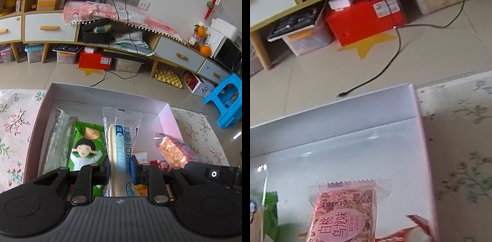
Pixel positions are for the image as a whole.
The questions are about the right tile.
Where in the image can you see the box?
(408, 103)

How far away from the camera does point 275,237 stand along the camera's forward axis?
282 mm

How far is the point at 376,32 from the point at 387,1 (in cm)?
11.3

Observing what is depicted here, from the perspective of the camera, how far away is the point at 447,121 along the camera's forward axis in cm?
30.7

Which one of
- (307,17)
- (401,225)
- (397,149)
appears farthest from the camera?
(307,17)

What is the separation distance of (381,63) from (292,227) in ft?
2.316

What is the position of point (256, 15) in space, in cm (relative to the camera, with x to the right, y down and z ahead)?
(-34.1, -33.5, 95.7)

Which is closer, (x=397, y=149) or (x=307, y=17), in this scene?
(x=397, y=149)

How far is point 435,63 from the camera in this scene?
33.90 inches

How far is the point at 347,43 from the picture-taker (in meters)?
1.047

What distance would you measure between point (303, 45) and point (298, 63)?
6.3 centimetres

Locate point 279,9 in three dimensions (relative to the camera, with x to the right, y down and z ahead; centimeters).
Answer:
(-26.6, -34.5, 94.9)

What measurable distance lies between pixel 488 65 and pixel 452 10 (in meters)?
0.285

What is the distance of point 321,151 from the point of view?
1.098ft

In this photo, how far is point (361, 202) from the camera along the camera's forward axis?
14.4 centimetres

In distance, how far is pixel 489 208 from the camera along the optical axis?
239mm

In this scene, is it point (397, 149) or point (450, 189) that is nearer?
point (450, 189)

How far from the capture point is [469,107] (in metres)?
0.310
